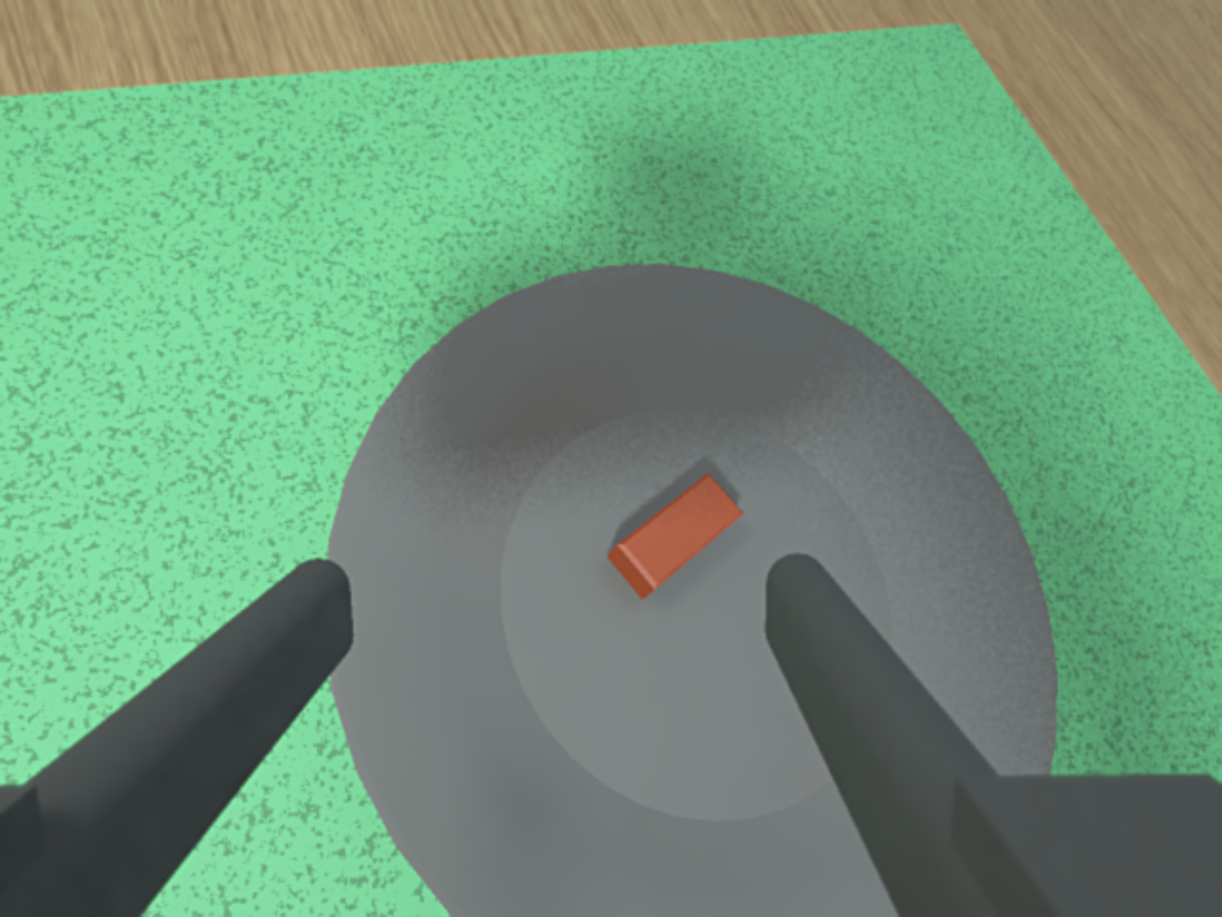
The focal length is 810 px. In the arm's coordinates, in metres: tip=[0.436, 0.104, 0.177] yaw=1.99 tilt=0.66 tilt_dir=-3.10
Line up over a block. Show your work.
Block: at (674, 535)
Going straight down, the gripper lands at: (482, 694)
Offset right in the image ≈ 0.058 m
Offset up in the image ≈ 0.050 m
Image right, in the arm's axes = (cos(yaw), sin(yaw)) = (cos(1.99), sin(1.99)) = (-0.407, 0.913)
Image up, in the arm's axes = (-sin(yaw), cos(yaw)) = (-0.913, -0.407)
Move = offset right * image right + offset up * image up = 0.058 * (-0.407, 0.913) + 0.050 * (-0.913, -0.407) = (-0.069, 0.033) m
Target = tip + move = (0.436, 0.104) + (-0.069, 0.033) = (0.367, 0.137) m
Length of the move = sqrt((-0.069)^2 + 0.033^2) = 0.076 m
Lined up already (within 0.02 m)? 0.076 >= 0.02, so no
